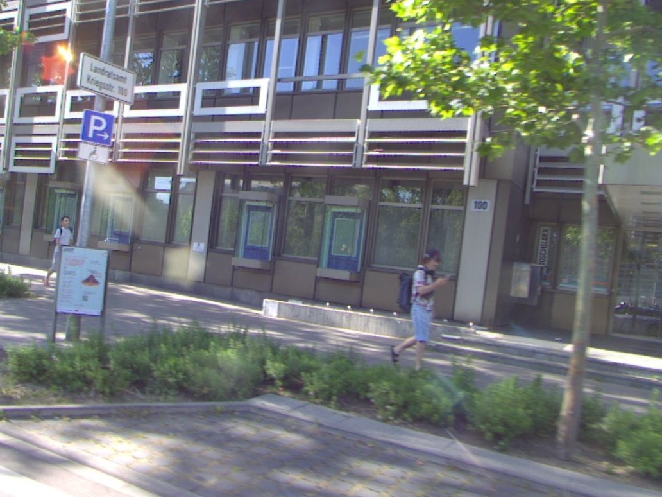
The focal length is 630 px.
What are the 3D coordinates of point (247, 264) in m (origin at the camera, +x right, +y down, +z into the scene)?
(-2.17, 0.39, 16.17)

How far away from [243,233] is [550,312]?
26.1ft

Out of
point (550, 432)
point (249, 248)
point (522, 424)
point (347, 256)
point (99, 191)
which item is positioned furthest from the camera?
point (99, 191)

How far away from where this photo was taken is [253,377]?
6.68 meters

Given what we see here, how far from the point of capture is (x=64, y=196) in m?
19.9

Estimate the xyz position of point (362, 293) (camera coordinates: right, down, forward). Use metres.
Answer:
(0.71, 1.04, 15.25)

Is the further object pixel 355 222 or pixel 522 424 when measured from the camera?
pixel 355 222

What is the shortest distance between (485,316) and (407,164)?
12.3ft

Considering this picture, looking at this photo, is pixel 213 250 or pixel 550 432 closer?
pixel 550 432

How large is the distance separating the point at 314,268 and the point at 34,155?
11.4 m

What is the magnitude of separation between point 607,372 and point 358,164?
21.2 feet

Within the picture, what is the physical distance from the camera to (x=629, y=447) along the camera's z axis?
568 cm

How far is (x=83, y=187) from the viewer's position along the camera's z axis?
64.5 feet

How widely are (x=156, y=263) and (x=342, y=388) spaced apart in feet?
40.6

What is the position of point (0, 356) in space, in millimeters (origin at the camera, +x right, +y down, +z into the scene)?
(-3781, 1186, 6821)

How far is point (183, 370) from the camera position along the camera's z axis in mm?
6420

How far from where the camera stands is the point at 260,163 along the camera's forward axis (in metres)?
15.5

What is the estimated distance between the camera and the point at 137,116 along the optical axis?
1736 cm

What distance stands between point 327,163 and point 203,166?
442 cm

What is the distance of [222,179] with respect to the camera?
1745cm

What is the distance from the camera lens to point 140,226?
18557 millimetres

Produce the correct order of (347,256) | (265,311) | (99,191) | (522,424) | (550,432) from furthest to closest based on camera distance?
(99,191), (347,256), (265,311), (550,432), (522,424)
